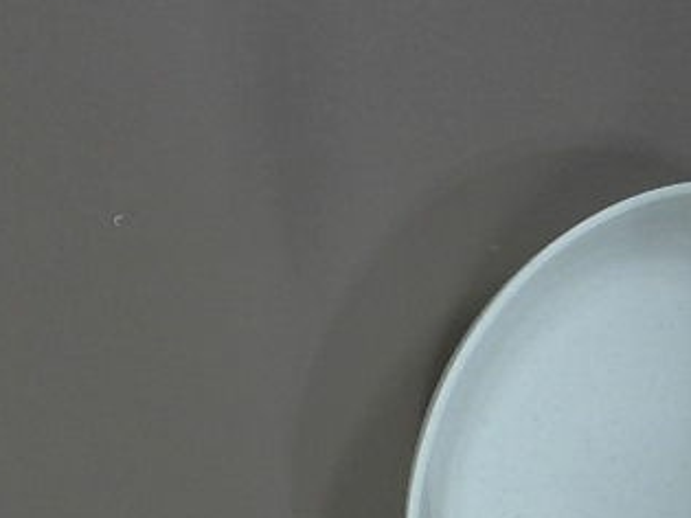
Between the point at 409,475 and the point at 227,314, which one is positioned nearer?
the point at 227,314

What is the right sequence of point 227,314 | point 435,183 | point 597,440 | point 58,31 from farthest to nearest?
point 597,440
point 435,183
point 227,314
point 58,31

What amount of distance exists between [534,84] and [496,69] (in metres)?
0.014

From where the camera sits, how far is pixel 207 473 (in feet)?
0.924

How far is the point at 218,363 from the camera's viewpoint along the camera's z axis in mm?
282

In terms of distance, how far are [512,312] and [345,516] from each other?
7.9 centimetres

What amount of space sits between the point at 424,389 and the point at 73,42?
14.1 centimetres

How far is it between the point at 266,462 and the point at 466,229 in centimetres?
9.2

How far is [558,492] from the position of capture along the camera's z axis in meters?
0.328

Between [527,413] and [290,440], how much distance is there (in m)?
0.078

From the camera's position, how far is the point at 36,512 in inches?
10.35

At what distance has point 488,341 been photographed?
0.306m

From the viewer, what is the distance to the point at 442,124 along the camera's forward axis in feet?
1.007

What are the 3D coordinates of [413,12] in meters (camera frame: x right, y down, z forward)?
(0.019, -0.070, 0.301)

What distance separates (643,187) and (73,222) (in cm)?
18.2

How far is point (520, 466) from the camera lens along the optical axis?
0.322 metres

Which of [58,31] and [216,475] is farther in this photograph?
[216,475]

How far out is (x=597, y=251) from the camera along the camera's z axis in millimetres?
319

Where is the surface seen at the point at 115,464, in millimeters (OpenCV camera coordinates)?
(-63, 56, 271)

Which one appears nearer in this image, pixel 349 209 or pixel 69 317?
pixel 69 317

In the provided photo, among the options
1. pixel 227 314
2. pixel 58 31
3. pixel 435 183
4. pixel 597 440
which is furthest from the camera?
pixel 597 440

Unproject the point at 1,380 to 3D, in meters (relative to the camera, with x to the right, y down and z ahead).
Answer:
(-0.090, 0.031, 0.258)

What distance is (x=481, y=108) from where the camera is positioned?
0.312 metres
